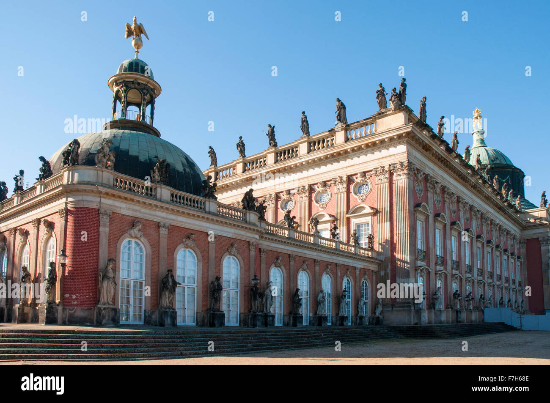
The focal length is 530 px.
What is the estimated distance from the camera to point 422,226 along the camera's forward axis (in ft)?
125

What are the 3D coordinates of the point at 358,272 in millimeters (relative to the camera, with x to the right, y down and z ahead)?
(5579, 4750, 35156)

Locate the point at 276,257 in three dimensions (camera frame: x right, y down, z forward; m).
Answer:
(0.11, 3.11, 29.50)

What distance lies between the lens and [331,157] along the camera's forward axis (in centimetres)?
3991

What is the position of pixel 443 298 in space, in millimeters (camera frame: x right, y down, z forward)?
(12743, 7323, 40000)

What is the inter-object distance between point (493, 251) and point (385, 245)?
22.7 m

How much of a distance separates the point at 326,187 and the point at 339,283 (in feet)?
31.2

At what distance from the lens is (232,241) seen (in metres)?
26.4

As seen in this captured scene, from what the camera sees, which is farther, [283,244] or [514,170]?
[514,170]

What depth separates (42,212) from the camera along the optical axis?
22.8 metres

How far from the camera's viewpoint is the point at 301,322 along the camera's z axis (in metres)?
30.6

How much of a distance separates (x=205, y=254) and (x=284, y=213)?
18508 millimetres

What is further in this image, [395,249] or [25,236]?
[395,249]

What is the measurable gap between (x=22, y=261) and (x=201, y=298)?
8.55m

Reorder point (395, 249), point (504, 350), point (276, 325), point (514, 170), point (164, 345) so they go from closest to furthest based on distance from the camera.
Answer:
point (164, 345), point (504, 350), point (276, 325), point (395, 249), point (514, 170)

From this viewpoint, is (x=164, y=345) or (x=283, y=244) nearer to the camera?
(x=164, y=345)

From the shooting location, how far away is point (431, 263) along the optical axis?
3844cm

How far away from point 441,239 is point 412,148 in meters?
8.52

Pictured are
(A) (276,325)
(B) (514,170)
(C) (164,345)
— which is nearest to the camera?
(C) (164,345)

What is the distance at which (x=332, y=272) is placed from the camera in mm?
33156

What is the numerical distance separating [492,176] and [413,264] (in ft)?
145

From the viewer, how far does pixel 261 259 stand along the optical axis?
2850 cm

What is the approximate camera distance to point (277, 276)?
29.7 meters
